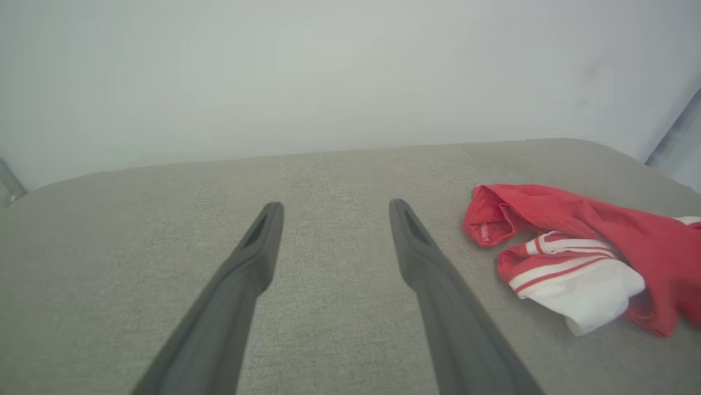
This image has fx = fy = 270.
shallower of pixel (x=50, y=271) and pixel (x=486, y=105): Pixel (x=50, y=271)
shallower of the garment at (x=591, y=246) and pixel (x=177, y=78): The garment at (x=591, y=246)
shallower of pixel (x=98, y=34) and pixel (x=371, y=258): Pixel (x=371, y=258)
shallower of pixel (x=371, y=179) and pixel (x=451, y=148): Pixel (x=371, y=179)
